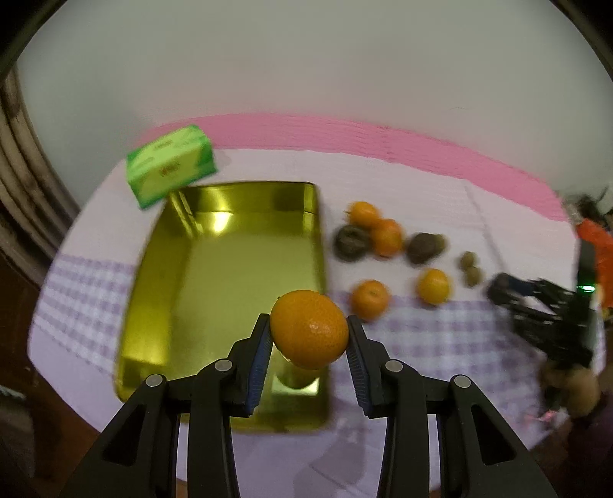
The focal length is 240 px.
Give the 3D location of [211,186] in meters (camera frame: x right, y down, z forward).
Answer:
(-0.108, -0.083, 0.242)

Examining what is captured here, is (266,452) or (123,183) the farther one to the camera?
(123,183)

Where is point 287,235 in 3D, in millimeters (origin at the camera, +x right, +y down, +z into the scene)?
(-22, -28, 267)

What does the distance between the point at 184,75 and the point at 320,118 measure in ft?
1.048

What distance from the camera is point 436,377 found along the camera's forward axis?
0.187 metres

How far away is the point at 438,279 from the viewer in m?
0.210

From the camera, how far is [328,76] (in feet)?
1.135

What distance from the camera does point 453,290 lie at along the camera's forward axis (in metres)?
0.240

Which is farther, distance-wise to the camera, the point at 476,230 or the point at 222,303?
the point at 476,230

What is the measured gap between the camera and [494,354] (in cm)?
19.6

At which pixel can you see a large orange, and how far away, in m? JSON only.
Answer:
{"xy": [309, 330], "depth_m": 0.096}

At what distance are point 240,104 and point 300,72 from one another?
147 millimetres

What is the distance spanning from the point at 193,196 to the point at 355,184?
0.220 metres

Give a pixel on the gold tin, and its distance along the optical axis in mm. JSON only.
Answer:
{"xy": [161, 307], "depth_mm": 208}

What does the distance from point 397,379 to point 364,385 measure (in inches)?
0.46

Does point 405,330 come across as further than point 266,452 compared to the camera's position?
Yes

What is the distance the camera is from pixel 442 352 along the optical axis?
0.201 meters

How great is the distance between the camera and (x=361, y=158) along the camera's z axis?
1.185ft

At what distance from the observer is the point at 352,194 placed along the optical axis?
31.0 cm
